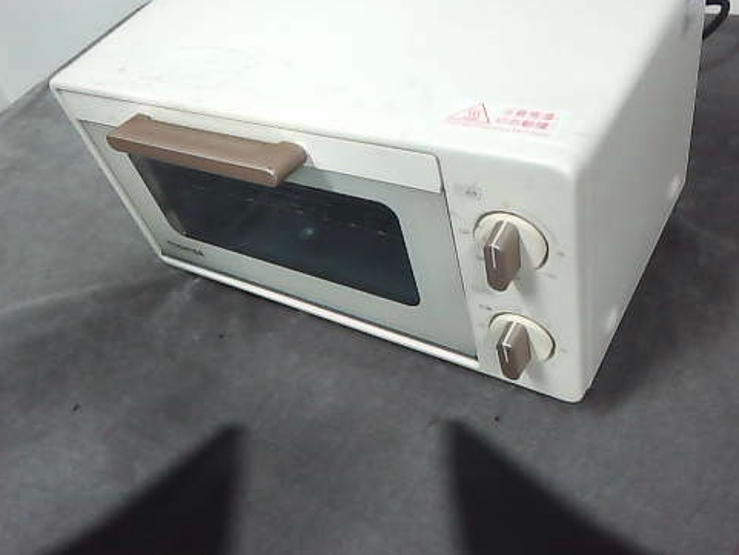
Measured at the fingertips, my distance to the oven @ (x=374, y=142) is 233 mm.
